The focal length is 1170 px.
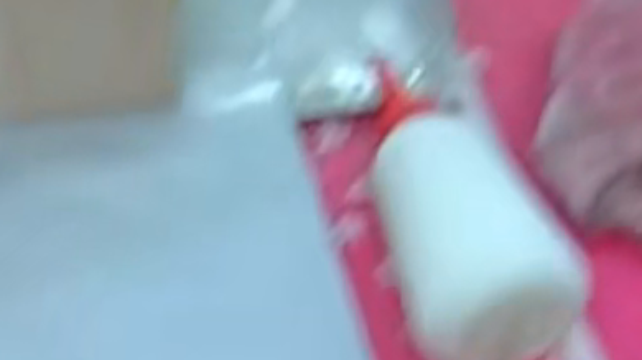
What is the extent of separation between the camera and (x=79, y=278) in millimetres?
479

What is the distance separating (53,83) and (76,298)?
0.318ft

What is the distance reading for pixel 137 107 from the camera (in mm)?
517

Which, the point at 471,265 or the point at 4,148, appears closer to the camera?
the point at 471,265

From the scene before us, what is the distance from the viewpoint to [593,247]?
487 millimetres

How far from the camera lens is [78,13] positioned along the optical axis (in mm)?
496

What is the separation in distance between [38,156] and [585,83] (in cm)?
23.7

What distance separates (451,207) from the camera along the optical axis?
1.462ft

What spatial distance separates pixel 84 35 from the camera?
0.500m

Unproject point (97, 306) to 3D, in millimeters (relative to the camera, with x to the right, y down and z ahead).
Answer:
(-90, 51, 473)

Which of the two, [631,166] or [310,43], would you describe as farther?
[310,43]

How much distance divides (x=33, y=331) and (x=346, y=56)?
195mm

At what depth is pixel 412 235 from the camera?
452 mm

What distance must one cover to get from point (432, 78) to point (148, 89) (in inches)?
5.17

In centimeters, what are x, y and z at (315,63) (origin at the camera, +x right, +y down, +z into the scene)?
(-0.3, -5.5, 55.3)

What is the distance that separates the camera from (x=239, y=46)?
544 millimetres

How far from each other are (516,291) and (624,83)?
0.120 m

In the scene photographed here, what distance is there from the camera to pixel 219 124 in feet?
1.686

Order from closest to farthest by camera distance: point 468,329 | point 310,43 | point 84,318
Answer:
point 468,329
point 84,318
point 310,43

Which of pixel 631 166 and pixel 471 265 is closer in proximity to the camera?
pixel 471 265

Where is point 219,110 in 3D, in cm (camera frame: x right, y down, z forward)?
(-4.5, -3.1, 51.7)

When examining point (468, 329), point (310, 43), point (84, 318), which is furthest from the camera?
point (310, 43)

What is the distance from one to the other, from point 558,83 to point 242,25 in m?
0.153
